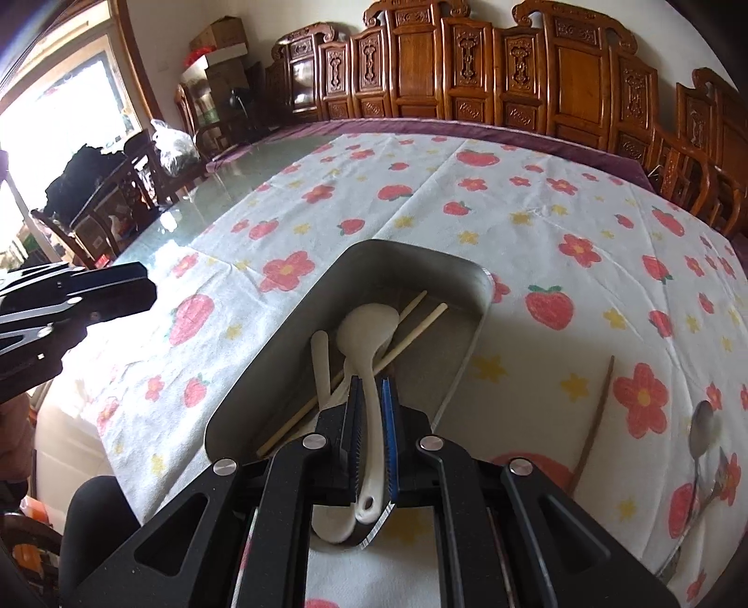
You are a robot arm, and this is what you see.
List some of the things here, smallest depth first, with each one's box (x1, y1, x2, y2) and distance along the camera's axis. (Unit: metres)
1. wooden chopstick: [566, 355, 615, 497]; 0.133 m
2. gray metal tray: [205, 240, 493, 462]; 0.201 m
3. white plastic bag: [151, 119, 200, 177]; 1.269 m

